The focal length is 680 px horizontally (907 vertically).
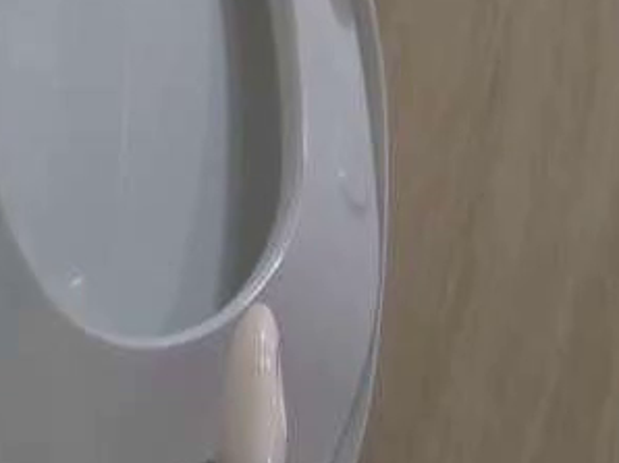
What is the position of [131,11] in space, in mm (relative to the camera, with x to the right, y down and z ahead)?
(-106, -98, 395)

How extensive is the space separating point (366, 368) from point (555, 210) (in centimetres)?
35.6

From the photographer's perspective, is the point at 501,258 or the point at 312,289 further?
the point at 501,258

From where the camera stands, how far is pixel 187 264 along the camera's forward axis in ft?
1.34

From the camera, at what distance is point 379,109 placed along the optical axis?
47.1 centimetres

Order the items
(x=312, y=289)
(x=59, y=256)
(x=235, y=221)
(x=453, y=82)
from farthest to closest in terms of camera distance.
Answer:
(x=453, y=82) > (x=235, y=221) > (x=312, y=289) > (x=59, y=256)

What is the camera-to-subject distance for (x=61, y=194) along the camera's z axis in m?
0.34

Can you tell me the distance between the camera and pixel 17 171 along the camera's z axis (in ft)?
1.04

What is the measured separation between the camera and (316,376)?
385 millimetres

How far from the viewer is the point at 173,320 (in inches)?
15.48

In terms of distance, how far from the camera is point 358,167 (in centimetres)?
43.3

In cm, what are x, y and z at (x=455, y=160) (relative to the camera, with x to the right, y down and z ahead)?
(16.0, -5.9, 79.0)

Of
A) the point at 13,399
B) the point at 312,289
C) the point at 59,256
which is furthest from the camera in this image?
the point at 312,289

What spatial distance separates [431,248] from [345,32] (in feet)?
1.13

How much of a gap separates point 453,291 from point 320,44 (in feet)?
1.18

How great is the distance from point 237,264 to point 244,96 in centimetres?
8.6

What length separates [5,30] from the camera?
1.064ft

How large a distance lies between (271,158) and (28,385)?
18.7 cm

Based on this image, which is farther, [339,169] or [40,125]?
[339,169]

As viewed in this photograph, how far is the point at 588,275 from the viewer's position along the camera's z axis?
659 mm

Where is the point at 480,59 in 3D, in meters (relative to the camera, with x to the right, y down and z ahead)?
(0.192, -0.148, 0.816)

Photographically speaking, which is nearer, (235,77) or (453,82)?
(235,77)

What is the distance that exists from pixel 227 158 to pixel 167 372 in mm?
146
